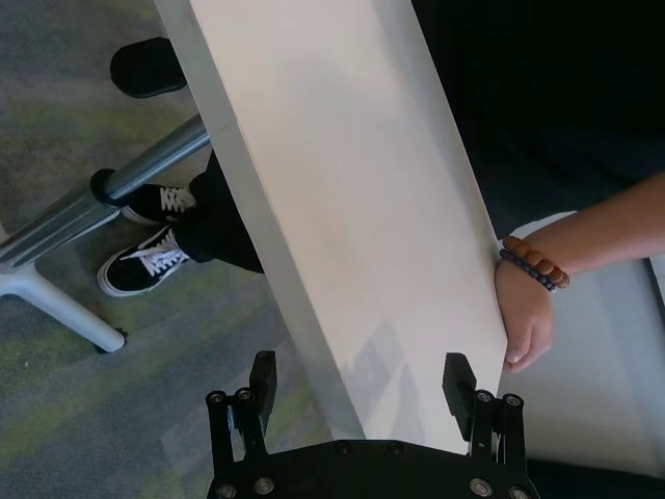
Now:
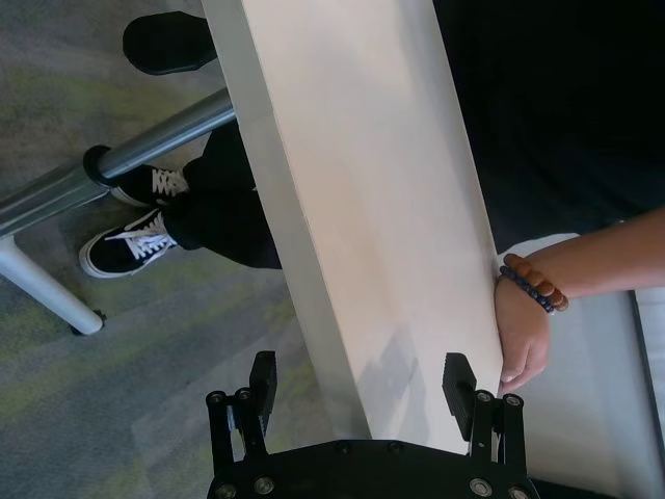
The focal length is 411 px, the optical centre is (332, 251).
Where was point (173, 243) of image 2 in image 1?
[185, 258]
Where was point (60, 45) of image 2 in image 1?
[63, 78]
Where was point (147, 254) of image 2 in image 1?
[161, 270]
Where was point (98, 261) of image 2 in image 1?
[115, 281]
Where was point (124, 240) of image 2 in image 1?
[138, 259]
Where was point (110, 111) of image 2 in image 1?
[115, 136]
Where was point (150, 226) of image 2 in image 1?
[162, 242]
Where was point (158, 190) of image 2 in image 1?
[167, 208]
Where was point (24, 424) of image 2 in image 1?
[59, 442]
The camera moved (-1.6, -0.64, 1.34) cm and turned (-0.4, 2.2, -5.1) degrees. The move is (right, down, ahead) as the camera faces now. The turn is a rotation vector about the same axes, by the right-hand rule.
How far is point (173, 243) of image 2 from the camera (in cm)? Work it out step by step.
Match in image 1: (185, 258)
Lens distortion: small
With the camera's turn undone = (185, 258) rotated by (0.4, -2.2, 5.1) degrees = (167, 241)
Shift in x = 167 - 173 = -6 px, too small to triangulate
Depth: about 93.4 cm
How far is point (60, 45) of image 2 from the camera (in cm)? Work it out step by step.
Match in image 1: (63, 78)
Lens distortion: small
With the camera's turn undone = (63, 78) rotated by (0.4, -2.2, 5.1) degrees = (56, 45)
Shift in x = 56 - 60 = -4 px, too small to triangulate
Depth: about 88.7 cm
